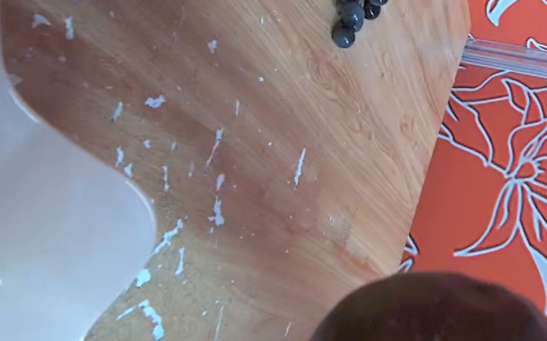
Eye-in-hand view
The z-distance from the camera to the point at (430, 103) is sixty-seven centimetres.
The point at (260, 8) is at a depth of thirty-one centimetres.
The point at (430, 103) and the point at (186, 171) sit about forty-seven centimetres from each other.
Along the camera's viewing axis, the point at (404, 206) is sixty-six centimetres out.
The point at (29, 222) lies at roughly eighteen centimetres from the camera.
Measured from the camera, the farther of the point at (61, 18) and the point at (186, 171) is the point at (186, 171).
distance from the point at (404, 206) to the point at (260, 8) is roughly forty-two centimetres
